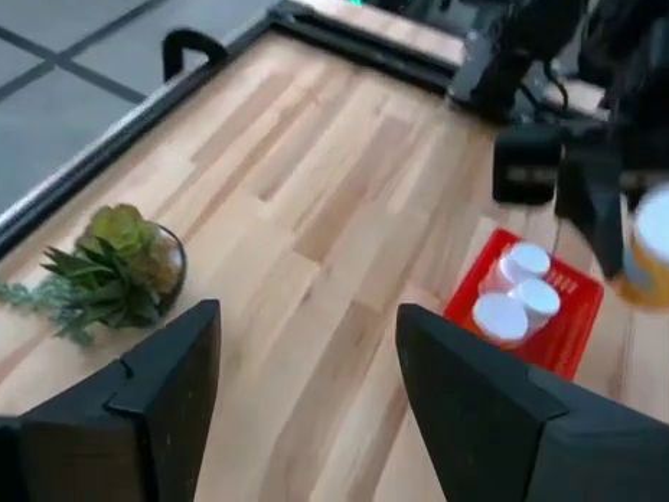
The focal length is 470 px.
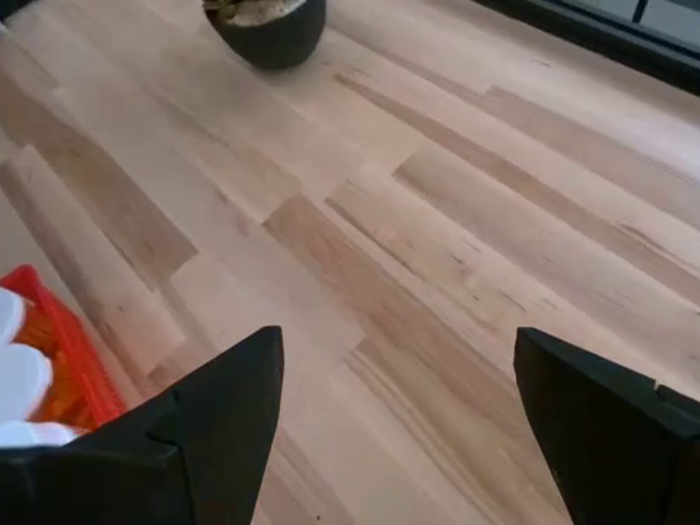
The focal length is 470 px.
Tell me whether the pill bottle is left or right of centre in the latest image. left
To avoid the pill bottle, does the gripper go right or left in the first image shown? left
